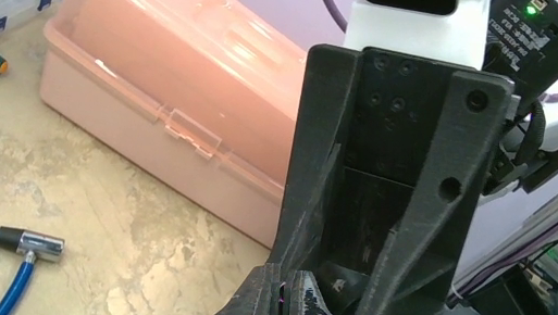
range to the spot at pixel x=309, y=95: 18.7 cm.
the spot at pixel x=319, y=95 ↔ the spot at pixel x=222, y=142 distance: 41.8 cm.
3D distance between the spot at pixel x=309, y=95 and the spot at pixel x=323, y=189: 3.9 cm.
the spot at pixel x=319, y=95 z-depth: 18.5 cm.
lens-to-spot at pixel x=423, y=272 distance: 17.2 cm.
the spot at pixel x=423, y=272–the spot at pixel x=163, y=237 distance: 47.8 cm.
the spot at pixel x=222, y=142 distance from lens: 59.4 cm.
